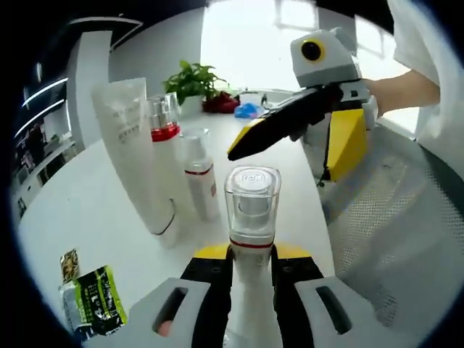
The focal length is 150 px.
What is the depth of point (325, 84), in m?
0.129
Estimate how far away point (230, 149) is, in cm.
13.6
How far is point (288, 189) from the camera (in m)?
0.269
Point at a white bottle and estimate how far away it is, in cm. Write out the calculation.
Pixel: (199, 168)
Edges: (186, 177), (214, 173)
Size in pixels = sqrt((214 - 186)**2 + (177 - 173)**2) = 28 px
Actual size ~ 3.1 cm
Distance = focal length * actual size / size in pixels = 150 * 3.1 / 28 = 16.6 cm
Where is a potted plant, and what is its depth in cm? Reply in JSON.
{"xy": [192, 85], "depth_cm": 70.5}
